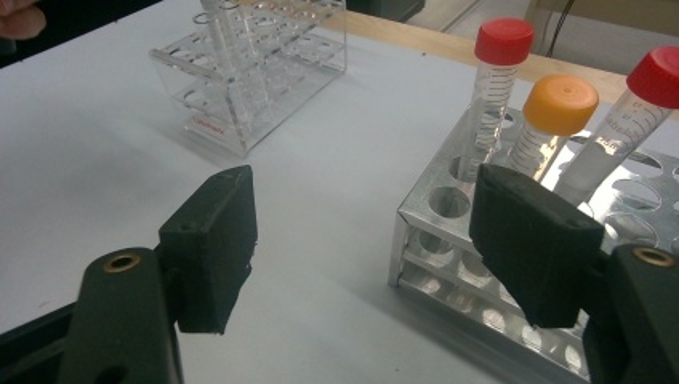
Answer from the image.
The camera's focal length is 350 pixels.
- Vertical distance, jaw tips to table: 10.8 centimetres
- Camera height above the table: 19.8 centimetres
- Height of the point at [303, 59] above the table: 3.2 centimetres
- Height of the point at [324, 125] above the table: 0.0 centimetres
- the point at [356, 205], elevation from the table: 0.0 centimetres
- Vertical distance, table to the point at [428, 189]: 7.4 centimetres
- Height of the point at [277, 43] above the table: 6.9 centimetres
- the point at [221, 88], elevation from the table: 6.5 centimetres
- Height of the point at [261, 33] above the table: 6.9 centimetres
